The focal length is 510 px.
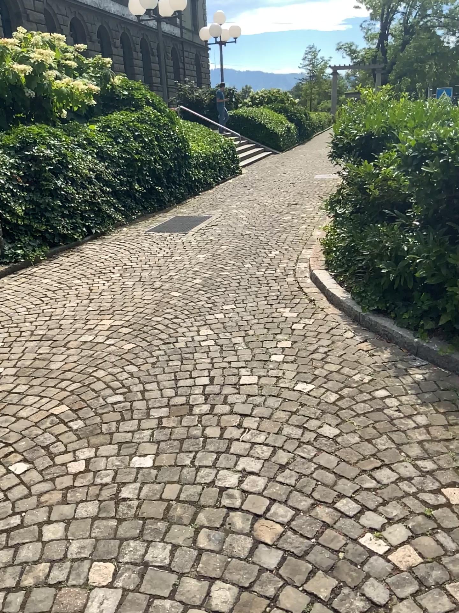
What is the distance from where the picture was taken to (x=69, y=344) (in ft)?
11.7

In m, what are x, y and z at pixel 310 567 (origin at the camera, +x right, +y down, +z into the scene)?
(0.27, 0.89, 1.68)

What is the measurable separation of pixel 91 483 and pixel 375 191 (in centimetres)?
282

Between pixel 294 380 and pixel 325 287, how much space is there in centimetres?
163

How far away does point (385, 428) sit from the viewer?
7.96 ft

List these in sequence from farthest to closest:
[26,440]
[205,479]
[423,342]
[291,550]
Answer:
[423,342]
[26,440]
[205,479]
[291,550]

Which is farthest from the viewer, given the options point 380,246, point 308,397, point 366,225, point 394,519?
point 366,225

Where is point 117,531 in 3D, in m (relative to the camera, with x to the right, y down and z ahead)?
(-0.41, 0.86, 1.88)

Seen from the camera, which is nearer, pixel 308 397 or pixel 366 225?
pixel 308 397

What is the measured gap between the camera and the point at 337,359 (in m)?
3.15

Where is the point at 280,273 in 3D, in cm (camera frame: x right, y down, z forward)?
(49, -26, 491)

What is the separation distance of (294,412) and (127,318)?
1856 millimetres

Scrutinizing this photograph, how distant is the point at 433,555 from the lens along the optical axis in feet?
5.65

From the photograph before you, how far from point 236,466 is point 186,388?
31.0 inches

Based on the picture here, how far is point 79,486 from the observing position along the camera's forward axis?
214 cm

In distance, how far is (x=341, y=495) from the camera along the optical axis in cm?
200

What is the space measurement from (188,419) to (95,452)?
48 centimetres

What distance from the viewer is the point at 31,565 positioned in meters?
1.76

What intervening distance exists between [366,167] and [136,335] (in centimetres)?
206

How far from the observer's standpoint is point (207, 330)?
369cm

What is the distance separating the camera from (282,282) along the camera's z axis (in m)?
4.65

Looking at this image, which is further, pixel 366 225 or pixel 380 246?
pixel 366 225

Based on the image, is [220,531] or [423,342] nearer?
[220,531]
